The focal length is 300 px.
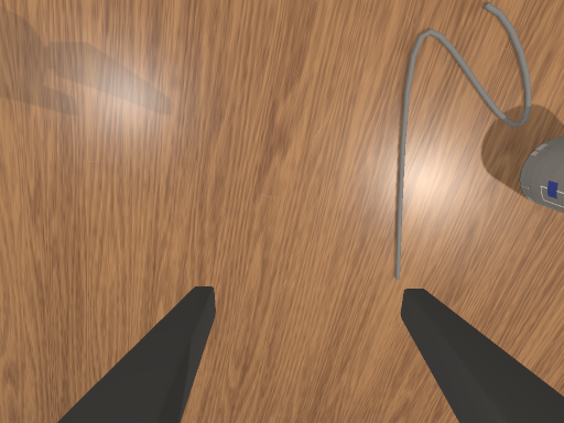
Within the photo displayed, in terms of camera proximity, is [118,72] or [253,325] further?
[253,325]

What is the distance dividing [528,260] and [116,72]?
19.81 inches

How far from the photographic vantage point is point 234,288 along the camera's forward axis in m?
0.38

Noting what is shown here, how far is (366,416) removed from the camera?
0.45 metres

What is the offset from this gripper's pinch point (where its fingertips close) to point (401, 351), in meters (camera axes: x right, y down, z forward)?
(0.152, 0.157, 0.298)

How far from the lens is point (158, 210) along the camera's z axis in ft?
1.12

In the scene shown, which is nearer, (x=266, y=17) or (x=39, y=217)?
(x=266, y=17)

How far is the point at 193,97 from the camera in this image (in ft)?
0.99

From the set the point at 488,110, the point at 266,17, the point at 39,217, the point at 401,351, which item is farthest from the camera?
the point at 401,351

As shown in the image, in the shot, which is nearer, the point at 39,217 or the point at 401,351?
the point at 39,217

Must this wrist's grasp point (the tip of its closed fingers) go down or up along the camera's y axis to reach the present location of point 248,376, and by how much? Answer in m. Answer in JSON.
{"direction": "down", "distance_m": 0.196}

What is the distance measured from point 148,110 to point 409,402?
1.694ft

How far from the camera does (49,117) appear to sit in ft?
1.00

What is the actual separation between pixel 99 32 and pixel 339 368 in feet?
1.57

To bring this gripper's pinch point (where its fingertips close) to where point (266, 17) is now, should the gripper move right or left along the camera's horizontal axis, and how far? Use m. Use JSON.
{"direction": "left", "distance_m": 0.025}

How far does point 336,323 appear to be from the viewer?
15.53 inches

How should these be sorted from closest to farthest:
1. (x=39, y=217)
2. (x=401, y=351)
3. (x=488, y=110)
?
(x=488, y=110) < (x=39, y=217) < (x=401, y=351)

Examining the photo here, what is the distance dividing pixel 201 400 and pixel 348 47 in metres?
0.49

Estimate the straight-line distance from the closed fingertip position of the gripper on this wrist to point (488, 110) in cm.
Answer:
31.1

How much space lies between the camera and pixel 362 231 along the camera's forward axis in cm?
35.2

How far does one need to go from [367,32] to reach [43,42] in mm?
304

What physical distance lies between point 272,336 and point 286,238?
14.3 cm

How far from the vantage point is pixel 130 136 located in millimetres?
313

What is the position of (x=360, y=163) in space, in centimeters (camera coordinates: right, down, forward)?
(8.5, -5.1, 32.5)

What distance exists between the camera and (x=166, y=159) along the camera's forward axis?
1.054 feet

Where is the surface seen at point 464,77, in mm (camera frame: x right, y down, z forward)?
(179, -132, 298)

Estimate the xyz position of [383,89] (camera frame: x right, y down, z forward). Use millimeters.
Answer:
(101, -121, 301)
